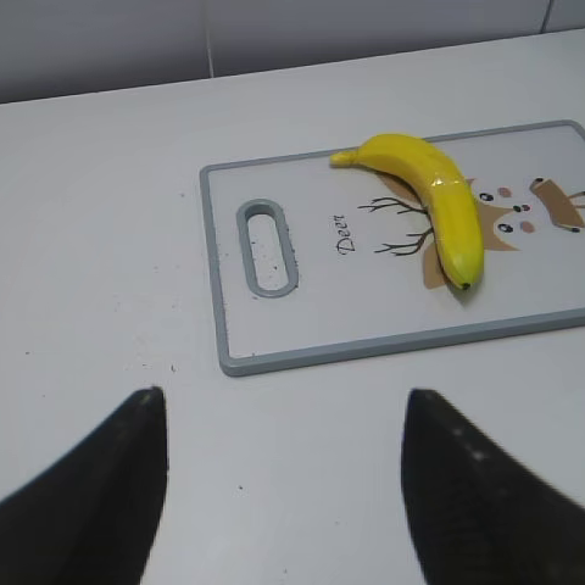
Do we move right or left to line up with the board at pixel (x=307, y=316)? Right, judging by the image.
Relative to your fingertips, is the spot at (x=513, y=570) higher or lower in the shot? In the shot, the spot at (x=513, y=570) appears lower than the fingertips.
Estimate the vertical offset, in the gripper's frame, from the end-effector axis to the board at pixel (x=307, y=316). It's 11.0 cm down.
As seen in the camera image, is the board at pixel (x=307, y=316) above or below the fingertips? In the camera image, the board at pixel (x=307, y=316) is above the fingertips.
